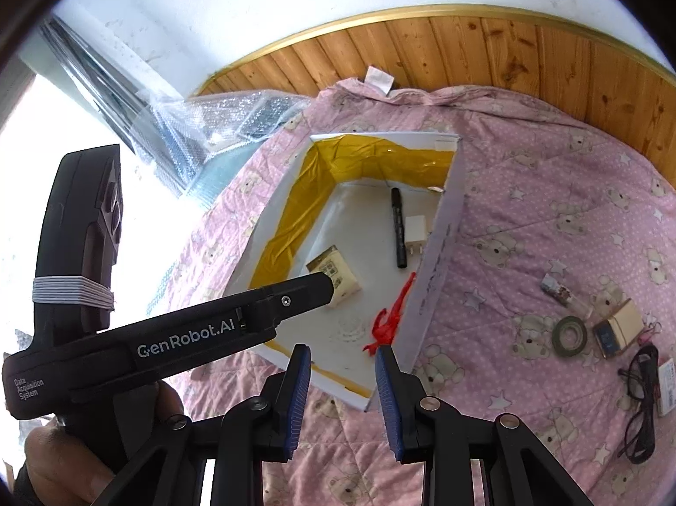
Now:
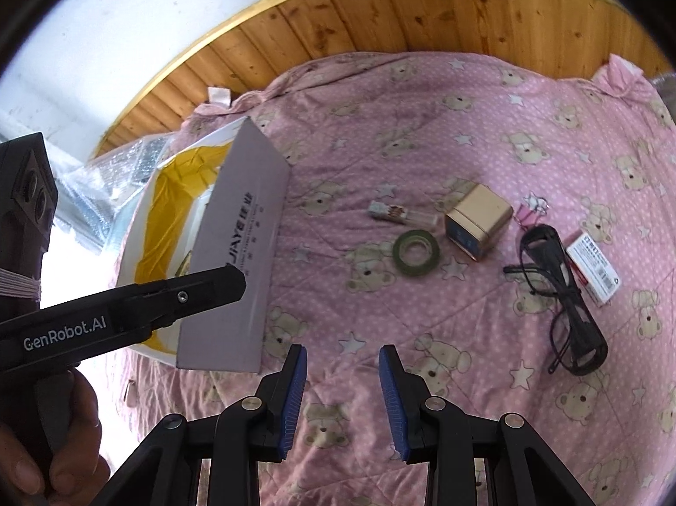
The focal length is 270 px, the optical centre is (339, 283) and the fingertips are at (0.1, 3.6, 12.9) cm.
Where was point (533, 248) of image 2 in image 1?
[642, 362]
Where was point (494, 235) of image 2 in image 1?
[628, 346]
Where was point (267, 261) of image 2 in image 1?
[437, 295]
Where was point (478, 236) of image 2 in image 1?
[621, 345]
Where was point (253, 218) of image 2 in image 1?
[445, 252]
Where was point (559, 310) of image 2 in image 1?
[637, 411]
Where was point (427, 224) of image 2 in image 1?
[583, 314]
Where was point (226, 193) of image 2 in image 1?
[441, 222]
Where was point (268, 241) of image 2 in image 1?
[444, 275]
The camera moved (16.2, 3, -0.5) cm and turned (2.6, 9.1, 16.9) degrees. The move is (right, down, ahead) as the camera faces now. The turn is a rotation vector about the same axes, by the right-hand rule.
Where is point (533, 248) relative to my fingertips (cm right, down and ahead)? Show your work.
Match in image 1: (642, 362)
Lens distortion: large, but it has little effect on this depth
With the camera's turn undone = (642, 362) rotated by (-2.6, -9.1, -16.9) degrees = (570, 289)
Parallax in y = 289 - 248 = 41 px
Pixels from centre = 289 - 283 = 6 px
Depth = (focal length * move down - pixels from centre * move ahead) / parallax = (270 * 3 - 6 * (-0.5)) / 41 = (810 - (-3)) / 41 = 813 / 41 = 19.8 cm
Right of the camera ~ 17.7 cm
Down from the camera ~ -3.2 cm
From the fingertips = (right, down, depth) - fingertips = (17.7, -3.2, 19.8) - (0.1, 3.6, 12.9) = (17.6, -6.8, 6.9) cm
If I closed now, would that point be between the fingertips? no
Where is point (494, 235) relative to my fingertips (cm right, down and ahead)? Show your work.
Match in image 1: (628, 346)
Lens distortion: too large to triangulate
Estimated depth ~ 21.3 cm
Right of the camera ~ 14.0 cm
Down from the camera ~ -4.3 cm
From the fingertips = (right, down, depth) - fingertips = (14.0, -4.3, 21.3) - (0.1, 3.6, 12.9) = (13.9, -7.9, 8.4) cm
If I closed now, would that point be between the fingertips? no
